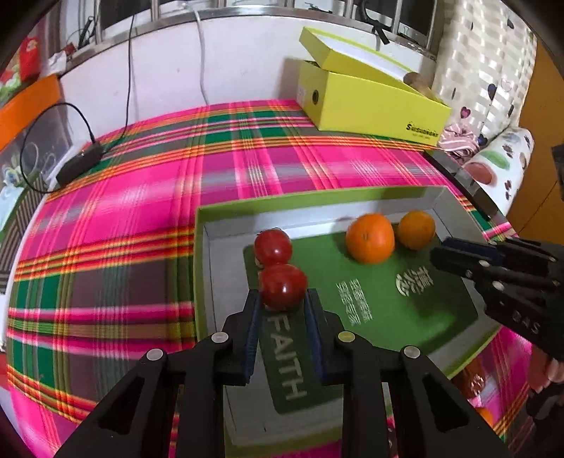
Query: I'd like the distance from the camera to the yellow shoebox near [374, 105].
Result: Somewhere near 10.5 inches.
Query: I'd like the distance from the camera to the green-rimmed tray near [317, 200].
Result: Somewhere near 6.2 inches.
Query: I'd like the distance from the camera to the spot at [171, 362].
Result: Somewhere near 2.6 inches.
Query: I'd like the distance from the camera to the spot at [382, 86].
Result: Somewhere near 9.3 inches.
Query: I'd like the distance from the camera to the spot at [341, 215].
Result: Somewhere near 7.0 inches.
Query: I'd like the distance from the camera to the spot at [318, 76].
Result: Somewhere near 10.0 inches.
